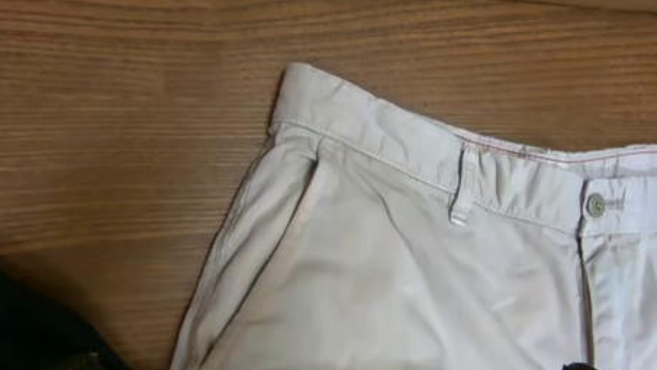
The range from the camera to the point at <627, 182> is 34.5 centimeters.
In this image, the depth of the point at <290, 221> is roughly 29.1 centimeters.
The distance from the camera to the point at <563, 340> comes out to 31.4 centimeters.
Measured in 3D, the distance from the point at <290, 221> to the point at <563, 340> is 20.4 centimeters.
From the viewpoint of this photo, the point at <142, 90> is 28.9 centimeters away.
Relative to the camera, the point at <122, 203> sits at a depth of 27.6 centimeters.
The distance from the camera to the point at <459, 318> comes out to 30.1 centimeters.
